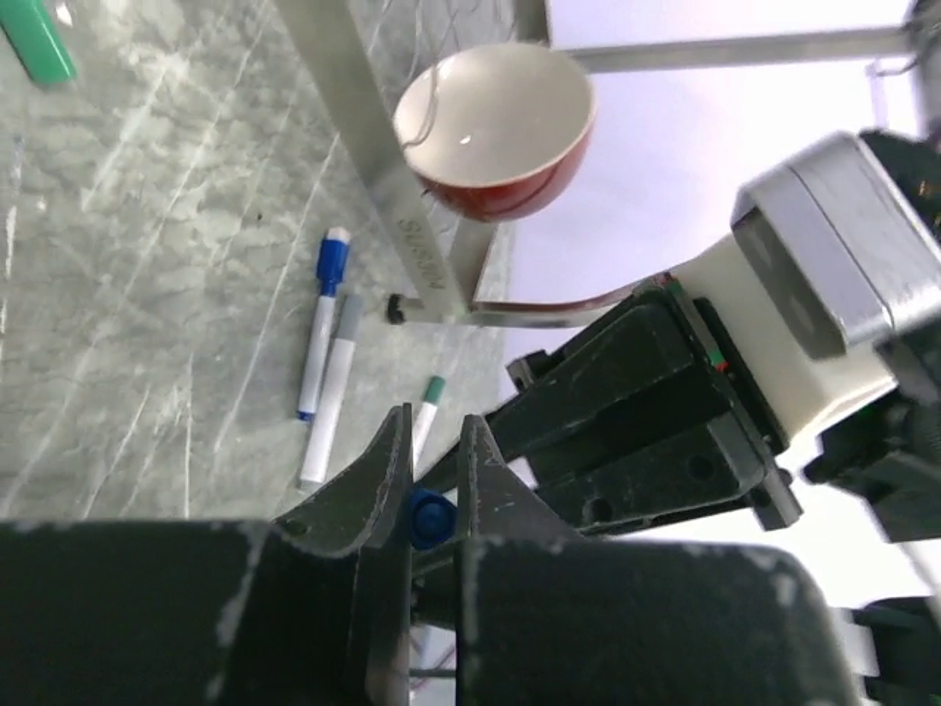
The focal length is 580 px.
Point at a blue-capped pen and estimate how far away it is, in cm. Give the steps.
Pixel: (334, 246)
Edge pixels: (303, 419), (338, 227)
Apparent size = sqrt((338 - 303)**2 + (419 - 227)**2) = 195 px
Actual size ~ 11.1 cm
Depth = focal length * actual size / apparent size = 580 * 11.1 / 195 = 33.0 cm
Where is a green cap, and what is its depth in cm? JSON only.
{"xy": [31, 30], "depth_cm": 16.5}
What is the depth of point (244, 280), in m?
0.273
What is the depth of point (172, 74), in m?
0.222
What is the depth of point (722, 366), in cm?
15.6
